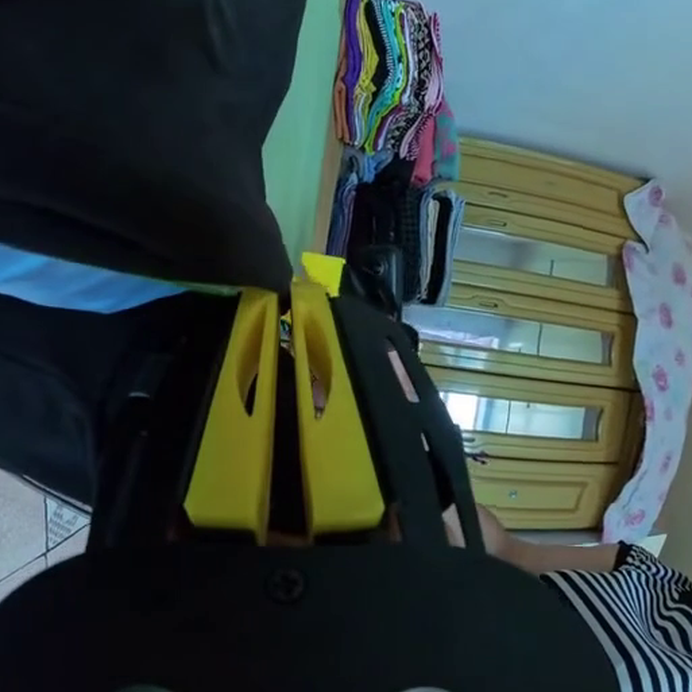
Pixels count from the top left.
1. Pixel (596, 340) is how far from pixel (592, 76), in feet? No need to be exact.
about 4 ft
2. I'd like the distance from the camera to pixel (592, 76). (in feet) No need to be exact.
about 4 ft
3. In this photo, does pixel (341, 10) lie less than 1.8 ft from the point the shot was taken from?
no
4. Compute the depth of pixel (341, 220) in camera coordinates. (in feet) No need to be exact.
about 5 ft
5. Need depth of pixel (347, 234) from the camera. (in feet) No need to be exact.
about 5 ft
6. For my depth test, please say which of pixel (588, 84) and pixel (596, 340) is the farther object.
pixel (596, 340)
